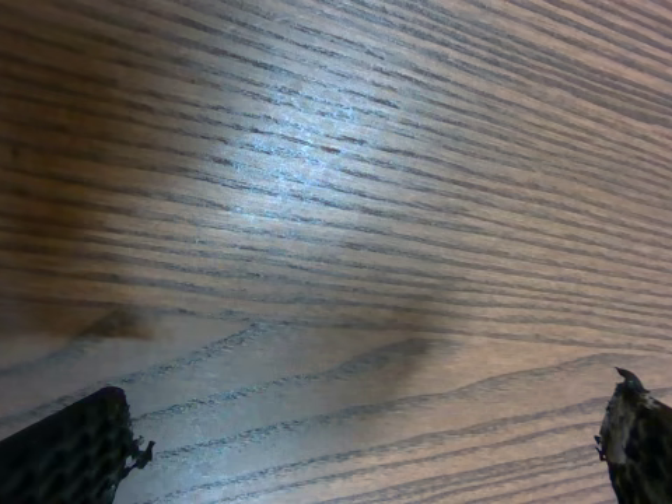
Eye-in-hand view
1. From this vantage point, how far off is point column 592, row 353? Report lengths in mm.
164 mm
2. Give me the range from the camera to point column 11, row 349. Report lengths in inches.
4 in
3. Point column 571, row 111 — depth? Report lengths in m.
0.14 m
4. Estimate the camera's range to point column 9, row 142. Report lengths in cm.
10 cm
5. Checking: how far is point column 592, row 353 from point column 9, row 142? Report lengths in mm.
187 mm
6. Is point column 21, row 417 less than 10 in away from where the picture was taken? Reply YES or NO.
YES
